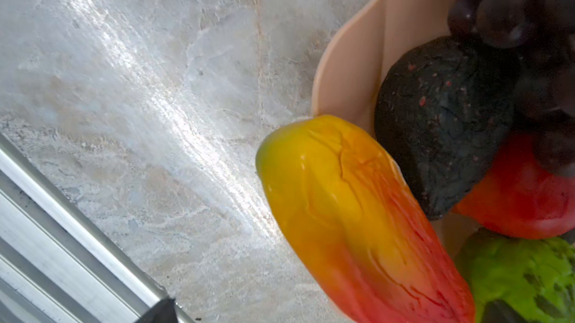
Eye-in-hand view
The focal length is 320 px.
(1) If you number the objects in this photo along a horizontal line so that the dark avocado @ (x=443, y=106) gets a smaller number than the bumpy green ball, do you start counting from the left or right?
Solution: Left.
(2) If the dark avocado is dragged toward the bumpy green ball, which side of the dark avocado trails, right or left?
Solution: Left.
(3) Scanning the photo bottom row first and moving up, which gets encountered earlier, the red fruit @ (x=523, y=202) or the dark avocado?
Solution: The red fruit.
